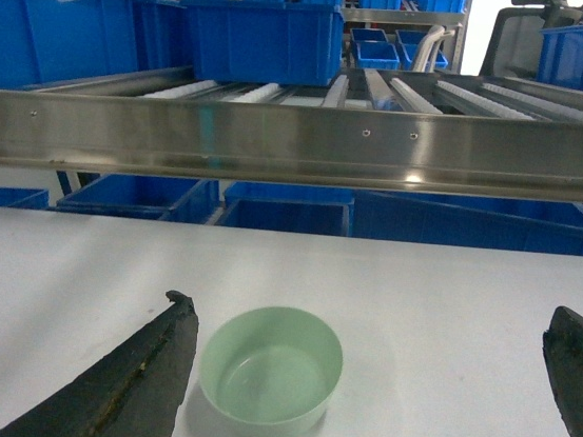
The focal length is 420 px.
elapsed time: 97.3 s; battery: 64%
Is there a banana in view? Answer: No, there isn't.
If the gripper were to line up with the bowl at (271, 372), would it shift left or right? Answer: left
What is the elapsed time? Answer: 97.3 s
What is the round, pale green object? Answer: It is a shallow bowl.
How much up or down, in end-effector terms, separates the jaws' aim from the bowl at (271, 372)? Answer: down 24.8 centimeters
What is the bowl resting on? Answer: It is resting on a plain white surface.
